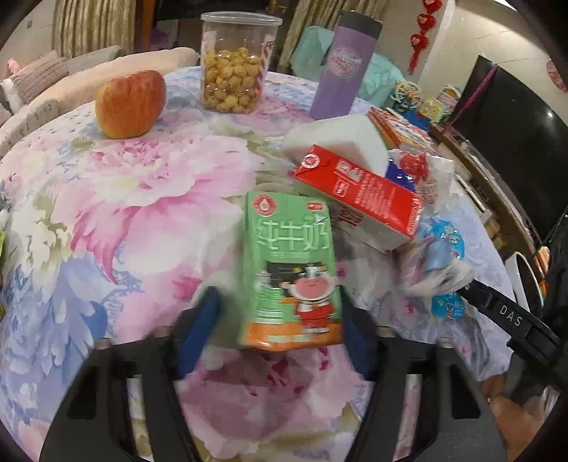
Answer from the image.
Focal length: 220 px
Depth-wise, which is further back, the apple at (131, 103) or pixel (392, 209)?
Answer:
apple at (131, 103)
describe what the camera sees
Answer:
A black gripper reaches toward a green carton on a flower-patterned tablecloth, with a red carton, a purple tumbler, a clear jar, an orange-red fruit and other clutter around it.
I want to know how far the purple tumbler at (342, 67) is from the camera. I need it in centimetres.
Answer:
23.0
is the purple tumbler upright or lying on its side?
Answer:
upright
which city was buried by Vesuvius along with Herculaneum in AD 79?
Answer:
Pompeii
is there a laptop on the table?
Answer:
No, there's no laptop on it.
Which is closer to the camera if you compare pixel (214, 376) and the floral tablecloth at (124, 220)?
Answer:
pixel (214, 376)
